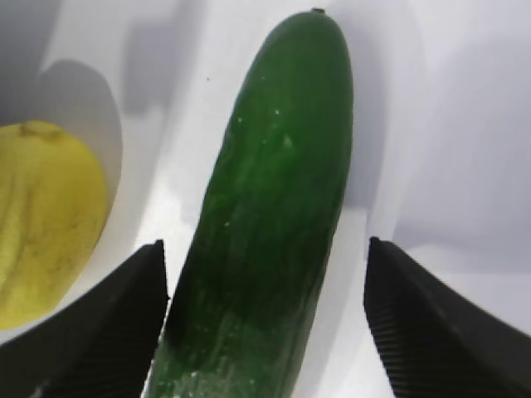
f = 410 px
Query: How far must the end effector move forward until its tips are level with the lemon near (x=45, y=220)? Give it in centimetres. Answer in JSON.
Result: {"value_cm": 0.6}
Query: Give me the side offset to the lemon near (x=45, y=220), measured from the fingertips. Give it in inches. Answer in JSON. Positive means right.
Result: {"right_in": -2.5}
